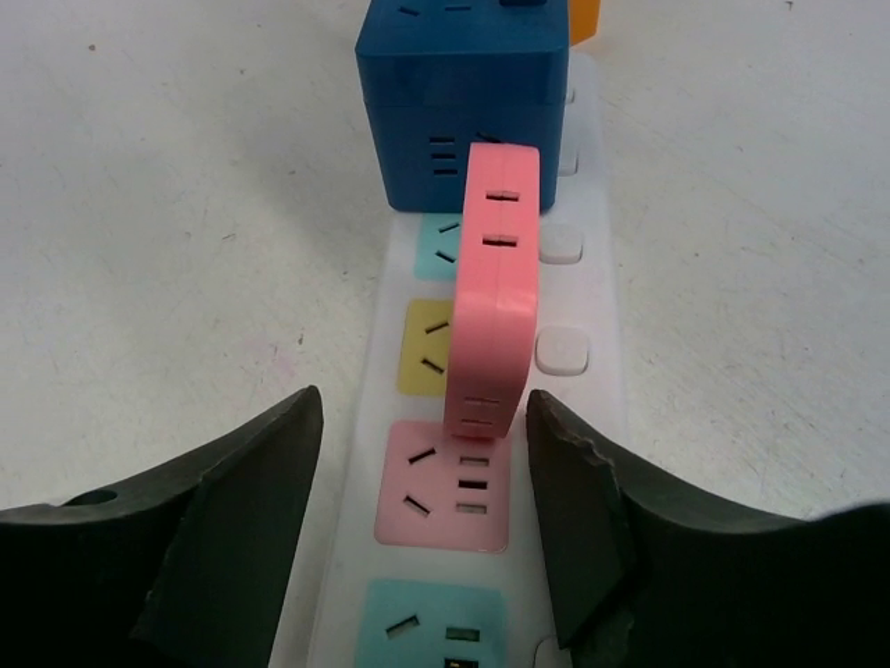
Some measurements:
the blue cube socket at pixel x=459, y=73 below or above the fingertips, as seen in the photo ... Above
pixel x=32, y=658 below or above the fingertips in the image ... Below
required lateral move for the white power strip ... Right
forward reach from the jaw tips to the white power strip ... 0.04 m
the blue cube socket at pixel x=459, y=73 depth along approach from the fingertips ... 0.07 m
